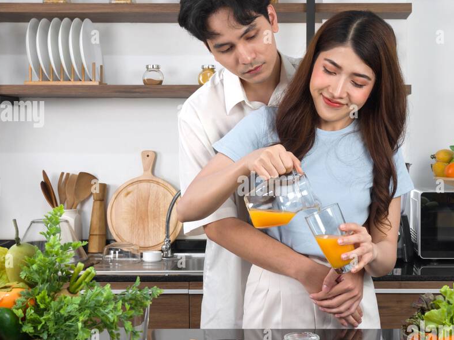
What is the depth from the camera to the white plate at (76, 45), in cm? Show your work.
Edge pixels: (76, 18), (77, 77)
Physical size across the line of sight ≈ 28.4 cm
Size in the image = √((77 - 76)² + (77 - 18)²) = 59 px
Focal length ≈ 660 px
Distance = focal length · physical size / size in the image = 660 · 28.4 / 59 = 317.7 cm
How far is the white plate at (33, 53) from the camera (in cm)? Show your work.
Edge pixels: (32, 18), (34, 79)
Physical size across the line of sight ≈ 28.9 cm
Size in the image = √((34 - 32)² + (79 - 18)²) = 61 px
Distance = focal length · physical size / size in the image = 660 · 28.9 / 61 = 312.7 cm
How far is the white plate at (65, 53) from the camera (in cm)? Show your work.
Edge pixels: (65, 18), (66, 79)
Physical size across the line of sight ≈ 29.0 cm
Size in the image = √((66 - 65)² + (79 - 18)²) = 61 px
Distance = focal length · physical size / size in the image = 660 · 29.0 / 61 = 313.8 cm
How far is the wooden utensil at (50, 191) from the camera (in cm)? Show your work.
Edge pixels: (42, 170), (57, 207)
Physical size across the line of sight ≈ 19.9 cm
Size in the image = √((57 - 42)² + (207 - 170)²) = 40 px
Distance = focal length · physical size / size in the image = 660 · 19.9 / 40 = 328.3 cm
